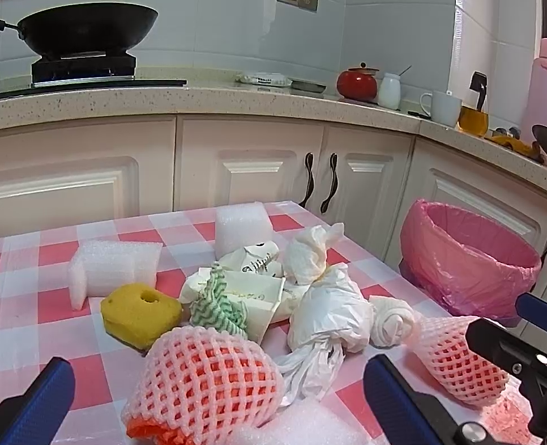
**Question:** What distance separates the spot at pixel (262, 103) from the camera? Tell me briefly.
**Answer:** Depth: 0.543 m.

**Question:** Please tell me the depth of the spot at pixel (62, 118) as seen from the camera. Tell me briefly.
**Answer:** Roughly 0.389 m.

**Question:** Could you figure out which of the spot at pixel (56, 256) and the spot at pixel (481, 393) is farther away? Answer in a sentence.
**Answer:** The spot at pixel (56, 256) lies farther out.

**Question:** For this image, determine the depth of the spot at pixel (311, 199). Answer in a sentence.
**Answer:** Its depth is about 0.726 m.

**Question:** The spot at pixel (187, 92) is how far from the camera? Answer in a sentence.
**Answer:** I'd say 0.470 m.

